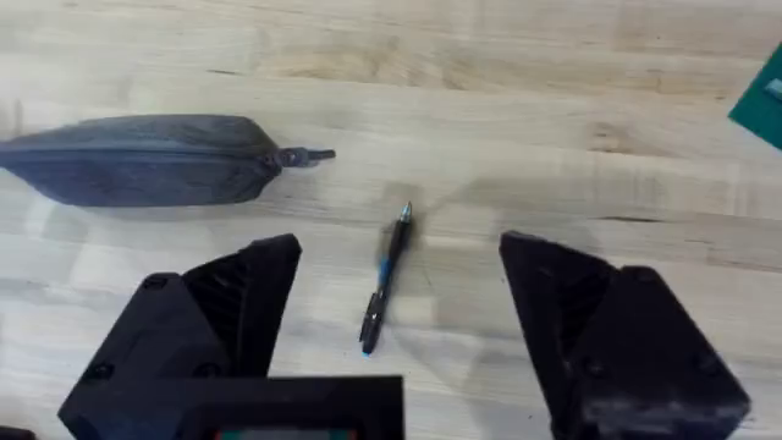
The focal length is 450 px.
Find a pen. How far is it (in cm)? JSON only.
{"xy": [400, 238], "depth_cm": 41.1}
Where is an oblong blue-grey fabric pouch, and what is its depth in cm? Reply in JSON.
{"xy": [155, 159], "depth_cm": 35.4}
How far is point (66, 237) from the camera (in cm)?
45.0
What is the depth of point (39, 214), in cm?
45.2
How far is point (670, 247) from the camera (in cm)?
39.5
